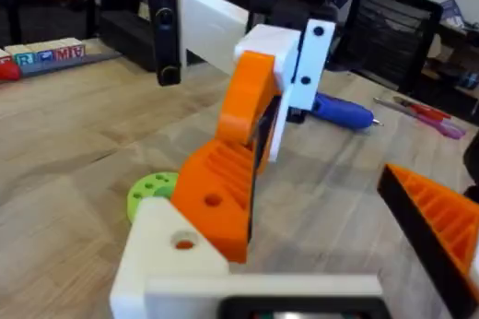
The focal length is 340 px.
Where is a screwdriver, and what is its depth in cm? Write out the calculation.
Position in the image: (344, 112)
Opposite edges: (343, 127), (351, 102)
Span in pixels = √((351 − 343)² + (127 − 102)²) = 26 px
True span ≈ 4.6 cm
Distance from the camera = focal length × true span / span in pixels = 340 × 4.6 / 26 = 60.2 cm
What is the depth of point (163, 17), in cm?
31.8
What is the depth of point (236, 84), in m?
0.169
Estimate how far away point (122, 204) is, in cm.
36.3
